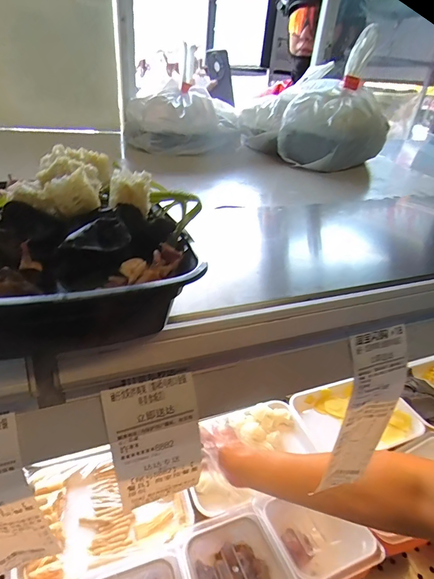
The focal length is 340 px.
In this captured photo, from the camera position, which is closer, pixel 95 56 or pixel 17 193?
pixel 17 193

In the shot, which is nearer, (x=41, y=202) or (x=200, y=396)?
(x=41, y=202)

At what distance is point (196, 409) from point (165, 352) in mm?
49

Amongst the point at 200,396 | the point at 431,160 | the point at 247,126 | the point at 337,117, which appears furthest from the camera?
the point at 431,160

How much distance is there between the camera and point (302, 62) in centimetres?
88.8

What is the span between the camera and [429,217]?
1088mm

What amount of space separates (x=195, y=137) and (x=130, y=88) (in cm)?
18.0

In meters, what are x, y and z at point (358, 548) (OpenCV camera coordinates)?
(0.230, 0.421, 0.557)

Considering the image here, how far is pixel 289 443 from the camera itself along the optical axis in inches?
31.60

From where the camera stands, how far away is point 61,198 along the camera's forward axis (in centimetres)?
18.9

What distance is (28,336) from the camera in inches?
6.70

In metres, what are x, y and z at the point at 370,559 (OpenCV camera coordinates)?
(0.238, 0.418, 0.532)

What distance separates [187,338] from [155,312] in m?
0.025

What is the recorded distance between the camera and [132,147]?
67.4 cm

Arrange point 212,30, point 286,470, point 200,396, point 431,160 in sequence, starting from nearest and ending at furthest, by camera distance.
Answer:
point 200,396 → point 286,470 → point 431,160 → point 212,30

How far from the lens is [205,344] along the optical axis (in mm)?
208

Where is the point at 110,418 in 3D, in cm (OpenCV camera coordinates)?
(-6.3, 7.5, 20.1)

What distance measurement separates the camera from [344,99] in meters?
0.573

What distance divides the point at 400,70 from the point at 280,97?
61.7 centimetres

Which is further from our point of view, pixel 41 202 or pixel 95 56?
pixel 95 56

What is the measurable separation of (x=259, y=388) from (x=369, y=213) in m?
1.078

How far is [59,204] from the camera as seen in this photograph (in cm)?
18.9

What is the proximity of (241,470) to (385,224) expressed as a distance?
1008 mm
